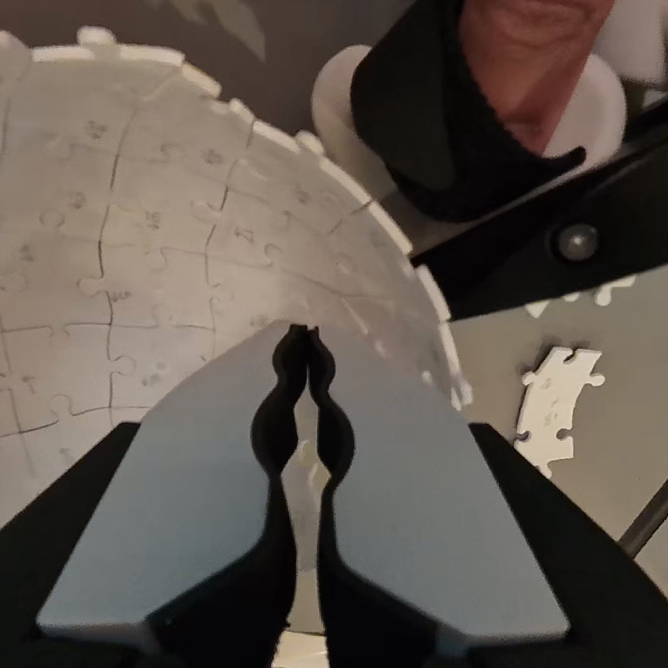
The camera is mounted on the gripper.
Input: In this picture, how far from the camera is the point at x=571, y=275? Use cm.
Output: 9.0 centimetres
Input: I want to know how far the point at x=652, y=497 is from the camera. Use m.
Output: 0.286 metres
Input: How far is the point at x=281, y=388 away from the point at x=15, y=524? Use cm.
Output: 4.7 centimetres
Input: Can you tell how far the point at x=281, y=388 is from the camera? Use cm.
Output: 10.1 centimetres
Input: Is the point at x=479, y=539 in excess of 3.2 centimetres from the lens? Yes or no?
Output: yes
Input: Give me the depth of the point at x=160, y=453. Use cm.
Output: 8.5 centimetres
